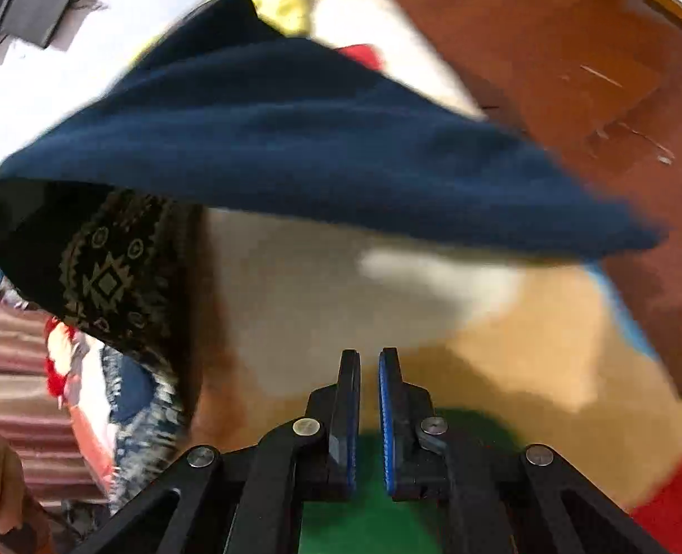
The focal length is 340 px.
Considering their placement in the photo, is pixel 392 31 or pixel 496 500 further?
pixel 392 31

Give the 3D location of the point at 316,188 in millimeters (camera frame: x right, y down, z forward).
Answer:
(-9, -31, 117)

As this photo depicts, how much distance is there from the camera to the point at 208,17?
0.119 metres

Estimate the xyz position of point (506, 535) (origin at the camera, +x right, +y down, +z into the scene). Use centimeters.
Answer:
(2.8, 4.6, 4.2)

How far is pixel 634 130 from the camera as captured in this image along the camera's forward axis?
0.495m

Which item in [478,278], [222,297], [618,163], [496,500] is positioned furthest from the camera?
[618,163]

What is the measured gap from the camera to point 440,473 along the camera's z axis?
0.064m

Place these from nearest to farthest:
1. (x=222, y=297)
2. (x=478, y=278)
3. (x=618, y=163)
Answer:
(x=478, y=278) < (x=222, y=297) < (x=618, y=163)

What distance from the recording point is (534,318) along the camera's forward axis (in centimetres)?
12.9

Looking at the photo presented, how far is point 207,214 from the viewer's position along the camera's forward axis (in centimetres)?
24.5

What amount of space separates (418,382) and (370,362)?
2.5 cm

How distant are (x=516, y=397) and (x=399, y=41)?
0.366m

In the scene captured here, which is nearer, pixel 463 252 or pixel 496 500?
pixel 496 500

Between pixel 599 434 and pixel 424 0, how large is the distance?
1.323 m

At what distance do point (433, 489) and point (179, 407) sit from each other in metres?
0.190

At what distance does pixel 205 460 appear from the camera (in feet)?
0.219

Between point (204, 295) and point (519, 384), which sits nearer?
point (519, 384)

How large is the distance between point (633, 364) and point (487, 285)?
79mm

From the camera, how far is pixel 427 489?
6.3 centimetres

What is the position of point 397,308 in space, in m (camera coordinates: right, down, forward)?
(0.026, 0.015, 0.158)

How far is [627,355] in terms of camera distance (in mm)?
105

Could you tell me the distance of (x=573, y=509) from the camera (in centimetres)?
4.8

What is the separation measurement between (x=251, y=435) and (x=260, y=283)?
0.089 meters
